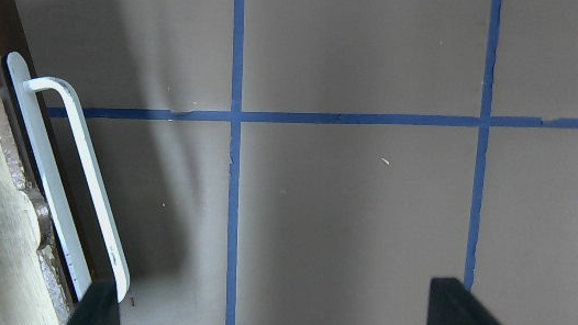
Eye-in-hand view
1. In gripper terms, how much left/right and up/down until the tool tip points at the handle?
Left by 15.4 centimetres, up by 5.3 centimetres
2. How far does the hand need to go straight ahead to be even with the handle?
Roughly 19.2 centimetres
